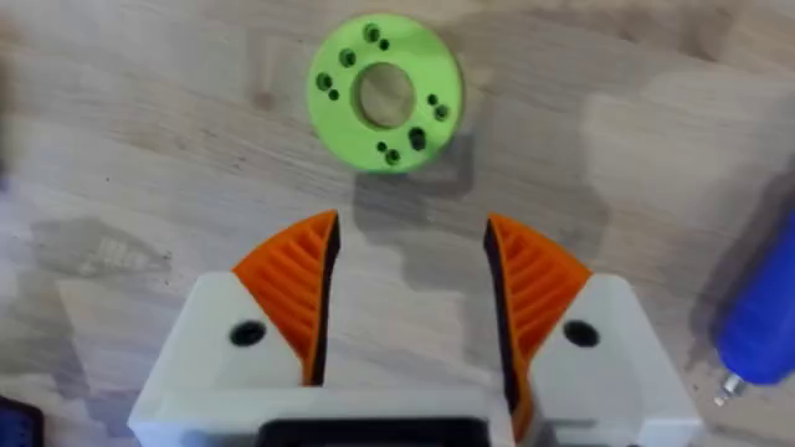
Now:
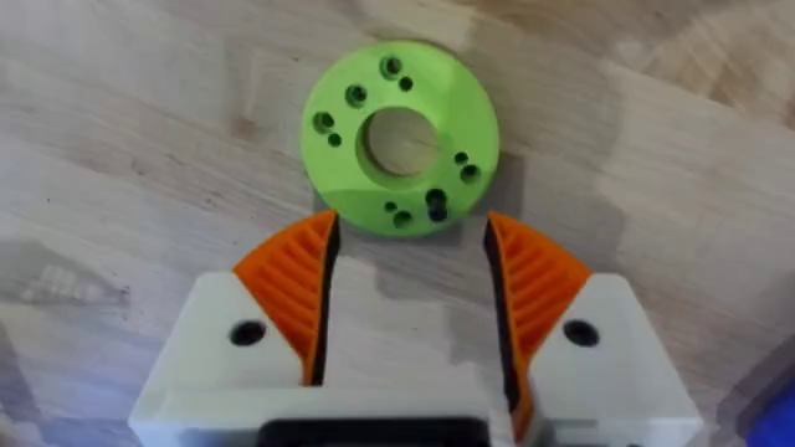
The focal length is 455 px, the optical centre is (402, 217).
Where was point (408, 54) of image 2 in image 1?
[383, 20]
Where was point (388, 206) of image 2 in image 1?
[379, 146]
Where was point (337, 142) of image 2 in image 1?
[335, 96]
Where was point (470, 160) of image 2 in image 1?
[440, 101]
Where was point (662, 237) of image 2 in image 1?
[608, 158]
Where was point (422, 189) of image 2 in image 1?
[405, 128]
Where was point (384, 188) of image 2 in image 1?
[375, 130]
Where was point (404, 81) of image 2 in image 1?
[382, 42]
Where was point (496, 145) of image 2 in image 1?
[459, 87]
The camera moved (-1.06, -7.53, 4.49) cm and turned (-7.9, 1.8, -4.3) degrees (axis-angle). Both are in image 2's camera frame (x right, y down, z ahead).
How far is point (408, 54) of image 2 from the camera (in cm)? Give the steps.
In image 1: (383, 20)
Lens distortion: small
Without the rotation = (383, 20) rotated by (7.9, -1.8, 4.3) degrees = (385, -62)
Disparity in y = -62 - 54 = -116 px
Pixels from centre = -62 - 217 = -279 px
Depth = (focal length · move down - pixels from centre · move ahead) / disparity = (455 · (-7.53) - (-279) · 4.49) / (-116) = (-3426.15 - (-1252.71)) / (-116) = -2173.44 / (-116) = 18.7 cm
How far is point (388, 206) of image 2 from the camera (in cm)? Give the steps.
In image 1: (379, 146)
Lens distortion: small
Without the rotation = (379, 146) rotated by (7.9, -1.8, 4.3) degrees = (372, 78)
Disparity in y = 78 - 206 = -128 px
Pixels from centre = 78 - 217 = -139 px
Depth = (focal length · move down - pixels from centre · move ahead) / disparity = (455 · (-7.53) - (-139) · 4.49) / (-128) = (-3426.15 - (-624.11)) / (-128) = -2802.04 / (-128) = 21.9 cm
